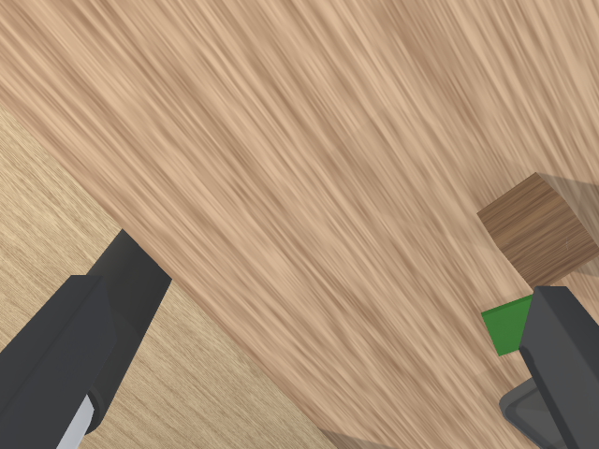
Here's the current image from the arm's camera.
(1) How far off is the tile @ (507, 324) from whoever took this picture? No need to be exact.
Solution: 41 cm.
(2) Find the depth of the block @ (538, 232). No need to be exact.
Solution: 32 cm.
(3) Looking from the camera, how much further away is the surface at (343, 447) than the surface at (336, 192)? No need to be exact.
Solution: 12 cm.
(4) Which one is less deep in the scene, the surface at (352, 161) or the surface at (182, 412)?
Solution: The surface at (352, 161).
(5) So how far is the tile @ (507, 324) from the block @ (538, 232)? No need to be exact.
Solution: 12 cm.
